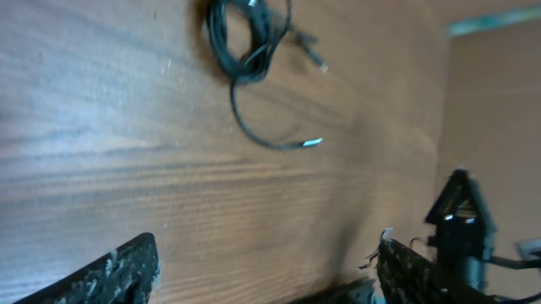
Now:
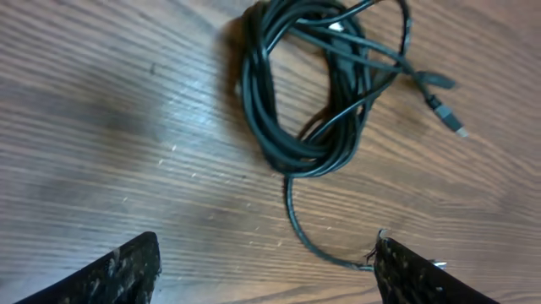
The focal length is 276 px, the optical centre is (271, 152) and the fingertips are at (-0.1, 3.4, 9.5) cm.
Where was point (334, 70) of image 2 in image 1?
[253, 27]
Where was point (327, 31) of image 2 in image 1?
[249, 3]
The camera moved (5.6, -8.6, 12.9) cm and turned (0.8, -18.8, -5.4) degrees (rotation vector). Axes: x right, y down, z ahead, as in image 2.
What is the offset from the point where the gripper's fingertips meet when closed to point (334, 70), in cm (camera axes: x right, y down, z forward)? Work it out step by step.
In image 1: (253, 27)
Lens distortion: small
Without the rotation = (253, 27) rotated by (-0.8, 18.8, 5.4) degrees = (357, 30)
Shift in y = 30 - 70 = -40 px
Pixels from centre = 30 - 152 = -122 px
Depth = (focal length * move down - pixels from centre * move ahead) / shift = (276 * (-8.6) - (-122) * 12.9) / (-40) = (-2373.6 - (-1573.8)) / (-40) = -799.8 / (-40) = 20.0 cm
Right of the camera = (x - centre x) * depth / focal length = (334 - 271) * 20.0 / 276 = 4.6 cm
Down from the camera = (y - centre y) * depth / focal length = (70 - 152) * 20.0 / 276 = -5.9 cm
From the fingertips = (right, down, depth) - fingertips = (4.6, -5.9, 20.0) - (-0.1, 3.4, 9.5) = (4.7, -9.3, 10.5) cm
Between the fingers? no
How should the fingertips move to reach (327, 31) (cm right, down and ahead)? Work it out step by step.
In image 1: (249, 3)
Lens distortion: small
Without the rotation = (249, 3) rotated by (-0.8, 18.8, 5.4) degrees = (355, 6)
Shift in x = 355 - 327 = 28 px
Pixels from centre = 355 - 271 = 84 px
Depth = (focal length * move right - pixels from centre * move ahead) / shift = (276 * 5.6 - 84 * 12.9) / 28 = (1545.6 - 1083.6) / 28 = 462 / 28 = 16.5 cm
Right of the camera = (x - centre x) * depth / focal length = (327 - 271) * 16.5 / 276 = 3.3 cm
Down from the camera = (y - centre y) * depth / focal length = (31 - 152) * 16.5 / 276 = -7.2 cm
From the fingertips = (right, down, depth) - fingertips = (3.3, -7.2, 16.5) - (-0.1, 3.4, 9.5) = (3.4, -10.6, 7.0) cm
Between the fingers? no
